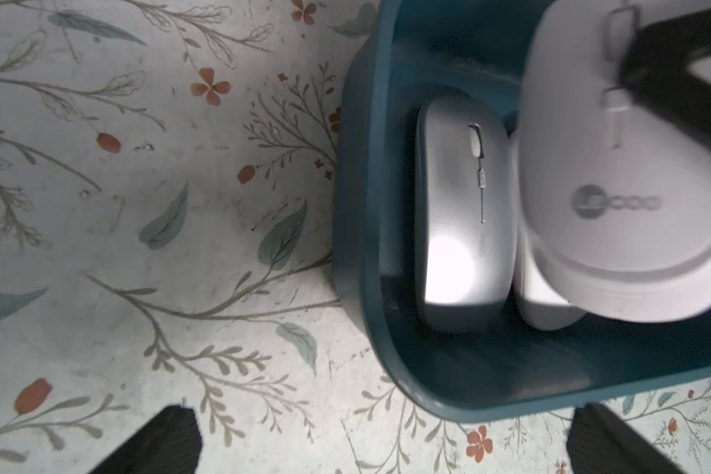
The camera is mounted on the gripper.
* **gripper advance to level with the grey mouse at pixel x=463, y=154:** 11.4 cm.
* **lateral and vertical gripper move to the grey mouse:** Right by 4.1 cm, then up by 2.1 cm.
